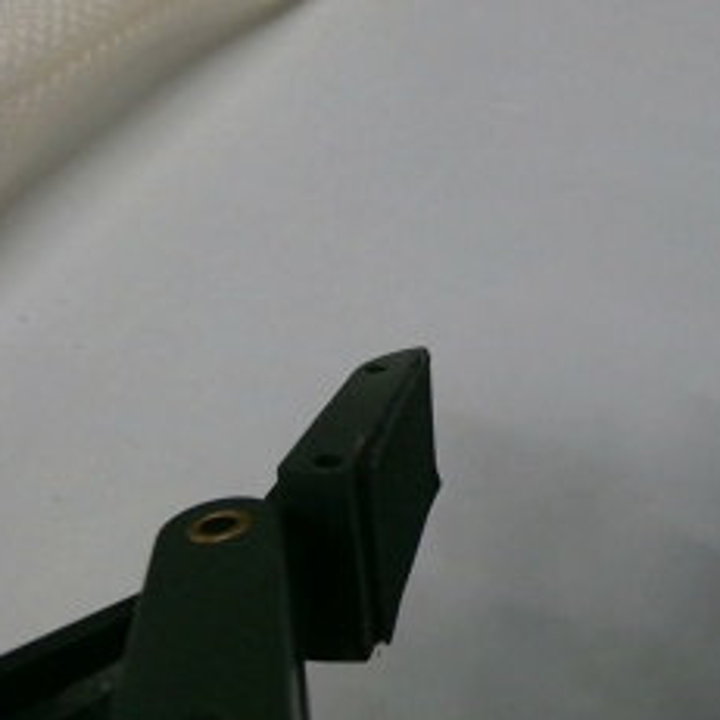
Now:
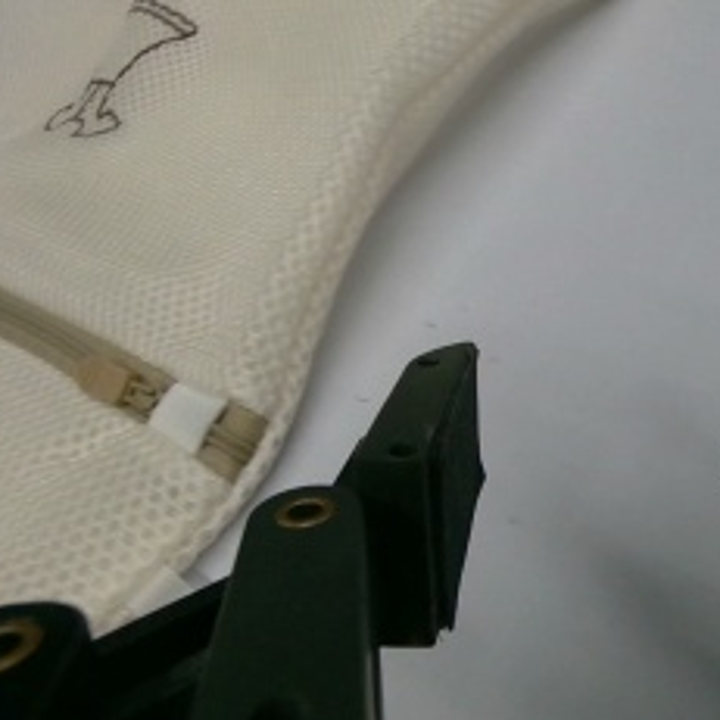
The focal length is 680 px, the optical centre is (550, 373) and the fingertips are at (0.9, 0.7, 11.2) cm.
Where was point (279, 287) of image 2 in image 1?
out of view
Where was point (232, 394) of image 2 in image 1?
out of view
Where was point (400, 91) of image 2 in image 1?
out of view
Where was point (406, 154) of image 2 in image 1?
[2, 148]
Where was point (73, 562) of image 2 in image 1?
out of view
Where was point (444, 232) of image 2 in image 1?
[56, 228]
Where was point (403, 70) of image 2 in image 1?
out of view
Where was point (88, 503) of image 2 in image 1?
out of view
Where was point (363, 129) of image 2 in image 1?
out of view
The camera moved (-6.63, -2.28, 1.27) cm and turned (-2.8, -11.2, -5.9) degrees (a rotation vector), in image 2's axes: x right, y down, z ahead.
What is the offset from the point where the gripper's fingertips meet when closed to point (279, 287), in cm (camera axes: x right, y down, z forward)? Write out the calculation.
In image 1: out of view, so can't triangulate
Depth ~ 19.3 cm
Right of the camera = (x - centre x) * depth / focal length = (279 - 550) * 19.3 / 680 = -7.7 cm
Down from the camera = (y - centre y) * depth / focal length = (287 - 373) * 19.3 / 680 = -2.4 cm
Offset = (right, down, depth) - fingertips = (-7.7, -2.4, 19.3) - (0.9, 0.7, 11.2) = (-8.6, -3.1, 8.1) cm
Would closing now pinch that exact spot? no
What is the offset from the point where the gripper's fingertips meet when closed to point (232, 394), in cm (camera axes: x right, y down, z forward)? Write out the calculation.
In image 1: out of view, so can't triangulate
Depth ~ 17.7 cm
Right of the camera = (x - centre x) * depth / focal length = (232 - 550) * 17.7 / 680 = -8.3 cm
Down from the camera = (y - centre y) * depth / focal length = (394 - 373) * 17.7 / 680 = 0.5 cm
Offset = (right, down, depth) - fingertips = (-8.3, 0.5, 17.7) - (0.9, 0.7, 11.2) = (-9.2, -0.2, 6.5) cm
Would closing now pinch that exact spot? no
